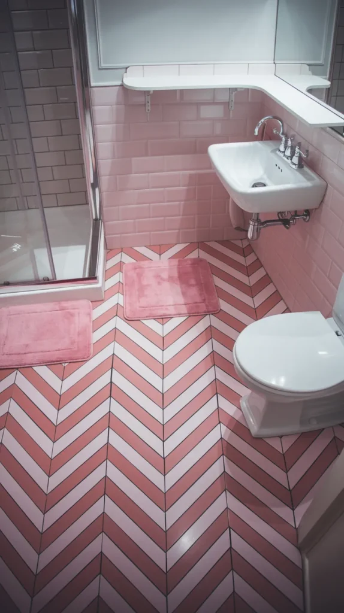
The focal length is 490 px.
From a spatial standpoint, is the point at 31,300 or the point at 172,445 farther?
the point at 31,300

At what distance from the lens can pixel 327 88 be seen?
7.70 ft

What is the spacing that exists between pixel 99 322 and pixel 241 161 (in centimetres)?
125

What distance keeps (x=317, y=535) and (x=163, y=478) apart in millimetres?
669

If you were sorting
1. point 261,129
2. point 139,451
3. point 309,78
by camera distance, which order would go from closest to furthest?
point 139,451, point 309,78, point 261,129

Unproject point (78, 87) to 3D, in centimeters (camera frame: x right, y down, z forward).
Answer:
(-56, -133, 293)

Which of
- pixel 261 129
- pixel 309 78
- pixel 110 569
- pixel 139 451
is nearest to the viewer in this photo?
pixel 110 569

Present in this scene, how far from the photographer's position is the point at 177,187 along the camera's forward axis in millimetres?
3316

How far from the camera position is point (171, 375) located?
2561 mm

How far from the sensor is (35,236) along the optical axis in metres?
3.15

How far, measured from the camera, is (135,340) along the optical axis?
278 centimetres

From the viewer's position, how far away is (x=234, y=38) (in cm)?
283

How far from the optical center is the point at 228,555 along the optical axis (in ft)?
6.01

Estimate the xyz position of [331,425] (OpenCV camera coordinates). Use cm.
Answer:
(75, 56, 228)

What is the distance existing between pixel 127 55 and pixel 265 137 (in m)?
0.96

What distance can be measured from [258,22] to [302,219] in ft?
4.07

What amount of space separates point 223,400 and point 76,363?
32.7 inches

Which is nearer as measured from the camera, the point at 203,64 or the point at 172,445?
the point at 172,445

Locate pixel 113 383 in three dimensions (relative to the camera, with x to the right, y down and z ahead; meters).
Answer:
(-0.30, 0.40, 2.52)

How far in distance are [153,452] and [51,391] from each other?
66 centimetres

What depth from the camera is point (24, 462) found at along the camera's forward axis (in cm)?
215

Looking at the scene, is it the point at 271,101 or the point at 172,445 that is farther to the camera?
the point at 271,101

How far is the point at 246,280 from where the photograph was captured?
3.22 metres
